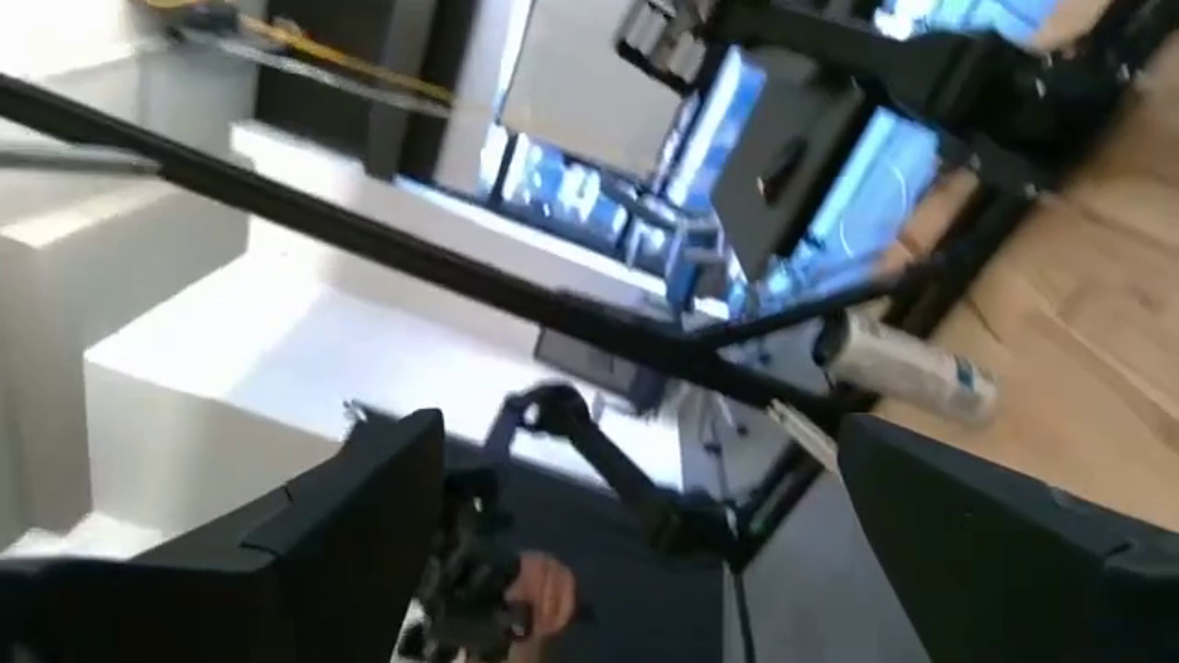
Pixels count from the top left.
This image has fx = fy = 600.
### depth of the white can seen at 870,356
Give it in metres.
About 0.501 m from the camera.

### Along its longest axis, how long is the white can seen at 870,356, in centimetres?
Probably 16.1 cm.

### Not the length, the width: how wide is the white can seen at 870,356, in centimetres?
I'd put it at 5.4 cm.

